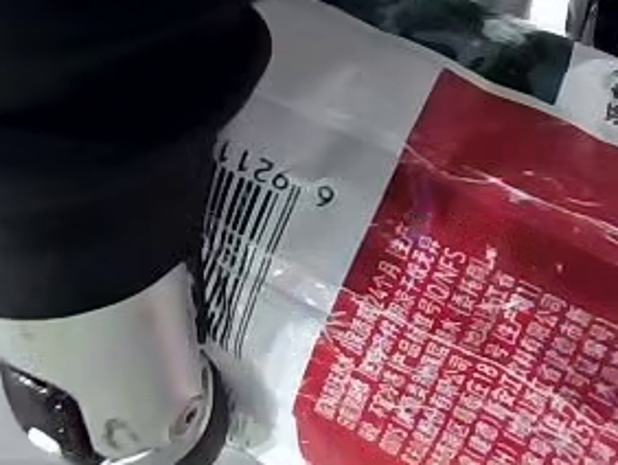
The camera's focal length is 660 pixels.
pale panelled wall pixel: Not in this picture.
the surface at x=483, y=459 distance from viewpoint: 7.2 centimeters.
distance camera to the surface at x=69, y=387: 7.1 centimeters.
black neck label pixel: Not in view.
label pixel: x=616, y=376
